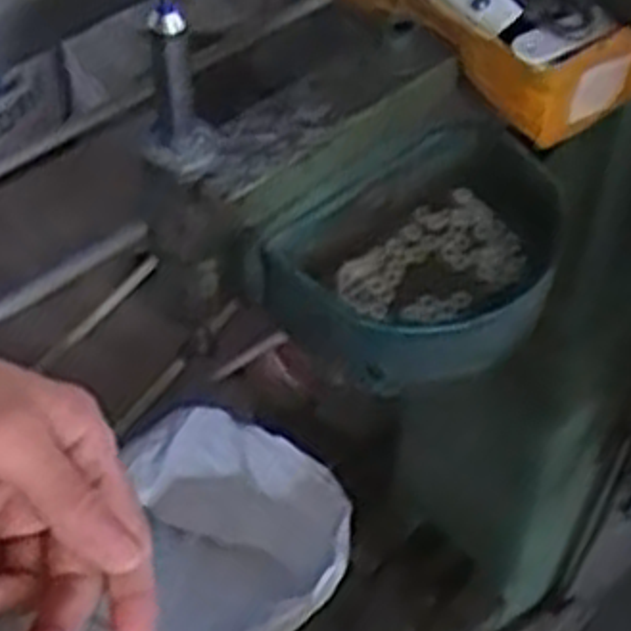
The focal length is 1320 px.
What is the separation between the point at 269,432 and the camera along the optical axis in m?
1.272

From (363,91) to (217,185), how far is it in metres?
0.118

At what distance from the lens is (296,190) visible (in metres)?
0.655

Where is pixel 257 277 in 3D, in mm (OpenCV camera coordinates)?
(-28, -19, 664)

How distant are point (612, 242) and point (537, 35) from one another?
1.112 ft

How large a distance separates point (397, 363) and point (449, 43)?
0.169 m

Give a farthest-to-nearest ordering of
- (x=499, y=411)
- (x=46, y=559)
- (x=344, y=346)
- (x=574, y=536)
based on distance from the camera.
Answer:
1. (x=574, y=536)
2. (x=499, y=411)
3. (x=344, y=346)
4. (x=46, y=559)

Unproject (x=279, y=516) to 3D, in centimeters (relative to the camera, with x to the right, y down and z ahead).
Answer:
(-3.7, 20.8, 136.6)

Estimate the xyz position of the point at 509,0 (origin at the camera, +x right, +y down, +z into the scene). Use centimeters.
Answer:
(9.5, -15.4, 64.4)

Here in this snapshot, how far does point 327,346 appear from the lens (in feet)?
2.191

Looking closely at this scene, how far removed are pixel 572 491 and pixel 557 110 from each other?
595 millimetres

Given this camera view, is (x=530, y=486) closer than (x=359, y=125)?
No

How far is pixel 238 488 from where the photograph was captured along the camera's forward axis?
1.371m

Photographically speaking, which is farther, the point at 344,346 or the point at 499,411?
the point at 499,411

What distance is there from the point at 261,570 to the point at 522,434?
428 millimetres

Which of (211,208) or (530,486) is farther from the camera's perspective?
(530,486)

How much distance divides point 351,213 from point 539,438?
41.1 centimetres

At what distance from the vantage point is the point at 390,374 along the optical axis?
2.143 feet

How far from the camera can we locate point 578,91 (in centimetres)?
63.8

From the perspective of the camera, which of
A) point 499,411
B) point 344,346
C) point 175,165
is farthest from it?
point 499,411

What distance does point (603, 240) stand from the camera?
92.5cm

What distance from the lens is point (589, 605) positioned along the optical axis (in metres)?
1.334

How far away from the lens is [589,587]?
1.326 m
